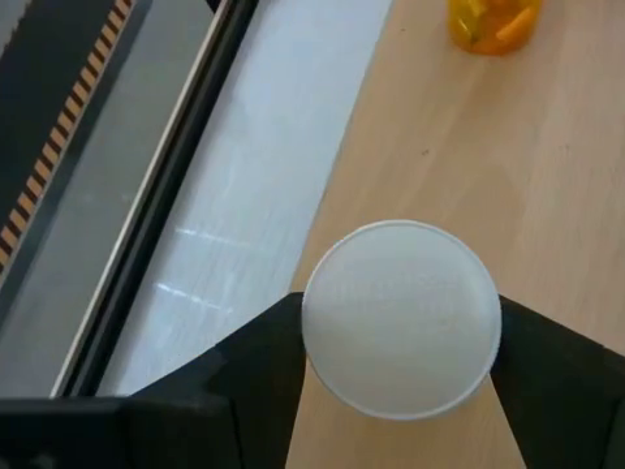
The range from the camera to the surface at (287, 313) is 92 mm.
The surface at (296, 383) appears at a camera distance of 93 mm.
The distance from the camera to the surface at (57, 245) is 1494 mm.
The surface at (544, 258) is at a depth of 148 mm.
